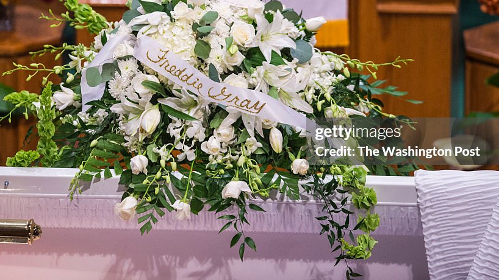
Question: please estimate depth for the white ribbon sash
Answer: roughly 2.53 meters

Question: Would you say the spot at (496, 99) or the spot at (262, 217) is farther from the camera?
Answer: the spot at (496, 99)

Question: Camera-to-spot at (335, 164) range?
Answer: roughly 2.56 meters

